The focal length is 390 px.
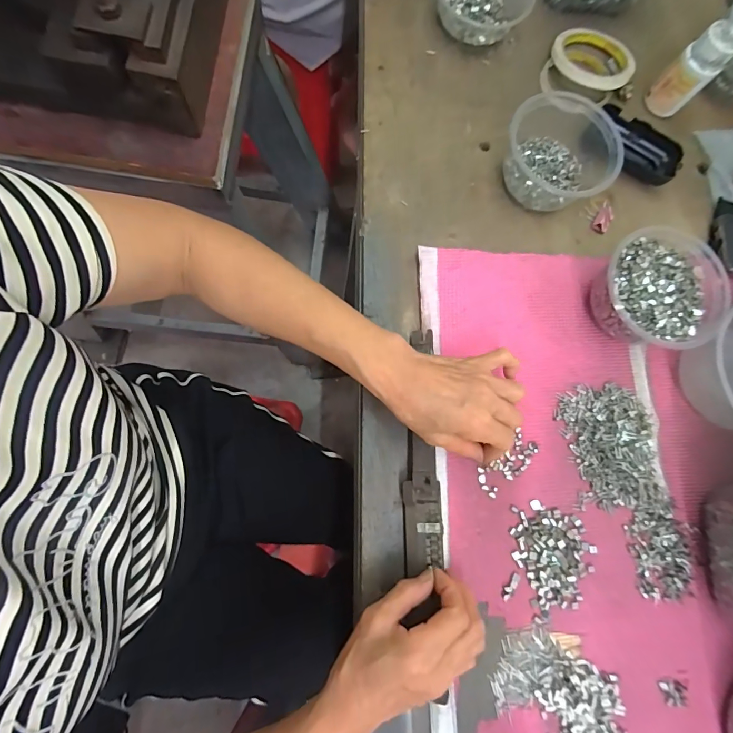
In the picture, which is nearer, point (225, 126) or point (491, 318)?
point (491, 318)

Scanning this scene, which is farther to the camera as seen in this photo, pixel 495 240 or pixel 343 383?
pixel 343 383

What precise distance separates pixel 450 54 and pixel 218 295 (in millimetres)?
410

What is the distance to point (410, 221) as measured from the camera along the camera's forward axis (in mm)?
414

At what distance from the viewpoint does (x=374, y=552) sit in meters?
0.36

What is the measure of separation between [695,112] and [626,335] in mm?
338

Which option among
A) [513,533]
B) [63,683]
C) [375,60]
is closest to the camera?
[63,683]

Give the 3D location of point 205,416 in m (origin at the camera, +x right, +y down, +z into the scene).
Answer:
(-0.212, 0.066, 0.517)

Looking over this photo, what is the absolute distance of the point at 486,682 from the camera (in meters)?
0.34

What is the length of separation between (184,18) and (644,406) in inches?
23.53

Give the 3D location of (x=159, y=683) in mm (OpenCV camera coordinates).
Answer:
(-234, 359, 443)

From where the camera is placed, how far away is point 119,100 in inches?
16.17

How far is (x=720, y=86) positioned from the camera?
1.558 ft

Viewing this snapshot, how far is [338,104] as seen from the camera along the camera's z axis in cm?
103.1

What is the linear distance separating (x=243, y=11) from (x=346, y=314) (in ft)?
1.46

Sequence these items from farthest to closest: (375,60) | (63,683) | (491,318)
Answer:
(375,60), (491,318), (63,683)

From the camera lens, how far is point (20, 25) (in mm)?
402

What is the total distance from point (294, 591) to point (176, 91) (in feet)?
1.95

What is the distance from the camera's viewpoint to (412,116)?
0.44m

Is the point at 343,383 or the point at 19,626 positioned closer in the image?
the point at 19,626

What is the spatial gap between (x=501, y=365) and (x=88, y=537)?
1.088 feet

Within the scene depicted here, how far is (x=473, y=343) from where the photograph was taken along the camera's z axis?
393 mm

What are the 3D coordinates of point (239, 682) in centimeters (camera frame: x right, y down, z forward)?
(-14.8, 36.7, 45.5)
